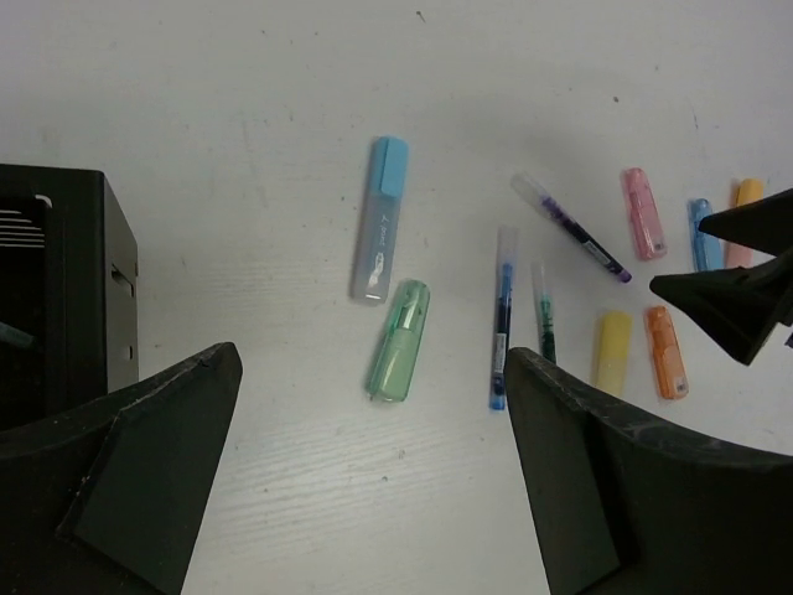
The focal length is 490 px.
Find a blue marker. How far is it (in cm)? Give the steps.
Pixel: (508, 234)
Edges: (498, 409), (508, 227)
Apparent size = √((508 − 498)² + (409 − 227)²) = 182 px
True size ≈ 14.3 cm
Distance = focal length × true size ÷ apparent size = 490 × 14.3 ÷ 182 = 38.5 cm
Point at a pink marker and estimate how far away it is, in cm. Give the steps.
Pixel: (648, 234)
Edges: (634, 169), (653, 258)
Apparent size = √((653 − 634)² + (258 − 169)²) = 91 px
True size ≈ 8.3 cm
Distance = focal length × true size ÷ apparent size = 490 × 8.3 ÷ 91 = 44.7 cm
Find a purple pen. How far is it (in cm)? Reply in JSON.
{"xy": [529, 191], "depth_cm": 40.0}
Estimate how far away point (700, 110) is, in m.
0.499
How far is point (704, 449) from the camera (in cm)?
7.1
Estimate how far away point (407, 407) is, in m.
0.342
